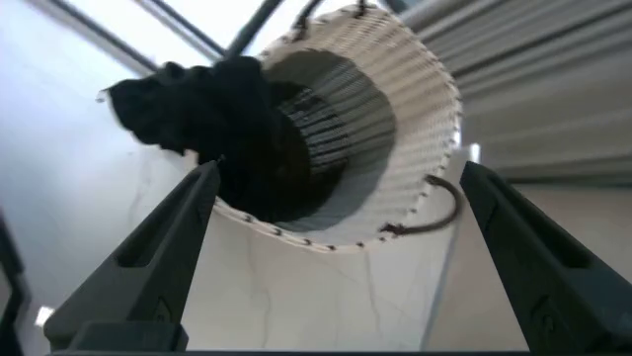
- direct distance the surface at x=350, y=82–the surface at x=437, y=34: 47 cm
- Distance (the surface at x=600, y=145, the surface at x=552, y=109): 22 cm
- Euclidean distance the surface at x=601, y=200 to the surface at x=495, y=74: 60 cm
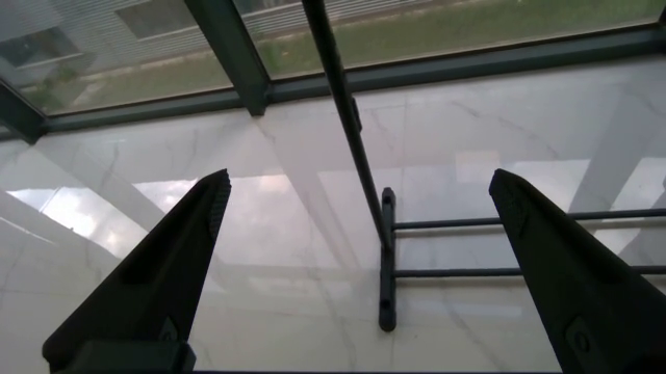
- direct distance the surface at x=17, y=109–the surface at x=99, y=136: 37 cm
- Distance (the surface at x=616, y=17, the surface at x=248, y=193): 119 cm
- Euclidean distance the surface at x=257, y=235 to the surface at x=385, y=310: 40 cm
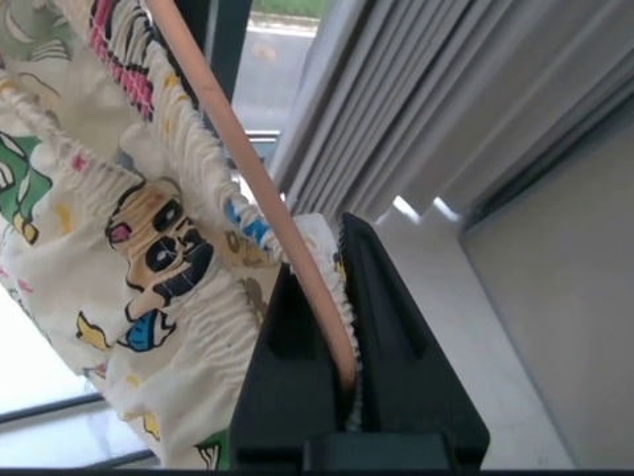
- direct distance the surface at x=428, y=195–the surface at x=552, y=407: 79 cm
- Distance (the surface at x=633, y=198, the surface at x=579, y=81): 35 cm
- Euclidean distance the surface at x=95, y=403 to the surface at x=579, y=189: 141 cm
